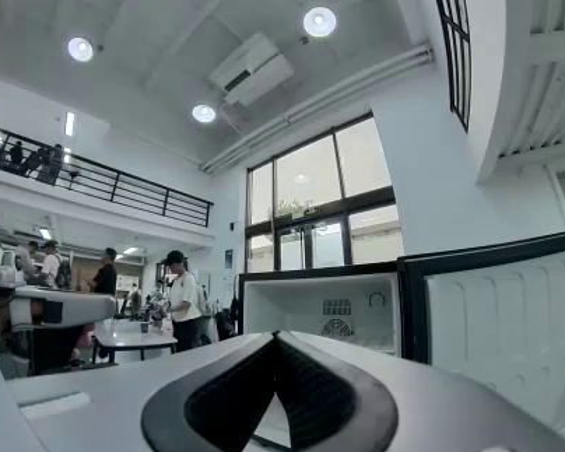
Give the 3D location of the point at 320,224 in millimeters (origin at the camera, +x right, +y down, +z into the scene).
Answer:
(721, -28, 3916)

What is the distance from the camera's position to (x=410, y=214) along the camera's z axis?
107.40 inches

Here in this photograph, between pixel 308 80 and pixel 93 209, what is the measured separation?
4.993m

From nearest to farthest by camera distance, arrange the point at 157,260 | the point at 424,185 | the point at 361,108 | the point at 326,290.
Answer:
the point at 326,290, the point at 424,185, the point at 361,108, the point at 157,260

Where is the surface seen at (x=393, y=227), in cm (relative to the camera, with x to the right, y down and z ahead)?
(173.4, 1.5, 309.0)

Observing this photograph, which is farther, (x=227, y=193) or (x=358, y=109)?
(x=227, y=193)

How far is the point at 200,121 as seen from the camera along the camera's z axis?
426.4cm

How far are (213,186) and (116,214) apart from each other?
258.0cm

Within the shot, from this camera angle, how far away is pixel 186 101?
13.167ft

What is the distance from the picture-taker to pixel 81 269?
151.74 inches

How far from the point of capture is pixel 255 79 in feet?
11.429

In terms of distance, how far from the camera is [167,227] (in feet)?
14.403

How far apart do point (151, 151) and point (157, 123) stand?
67.7 cm

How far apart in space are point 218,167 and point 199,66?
2.489 meters

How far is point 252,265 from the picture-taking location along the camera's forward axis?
4.687 meters

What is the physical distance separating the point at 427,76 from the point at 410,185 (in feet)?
6.682

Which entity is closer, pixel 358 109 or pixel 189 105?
pixel 358 109

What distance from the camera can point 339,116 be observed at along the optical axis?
151.25 inches

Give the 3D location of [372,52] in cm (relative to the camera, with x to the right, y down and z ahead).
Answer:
(166.9, -319.0, 310.5)

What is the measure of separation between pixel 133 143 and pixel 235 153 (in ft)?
7.915

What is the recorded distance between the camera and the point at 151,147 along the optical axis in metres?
4.339

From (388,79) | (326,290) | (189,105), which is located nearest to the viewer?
(326,290)

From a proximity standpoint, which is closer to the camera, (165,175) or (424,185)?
(424,185)
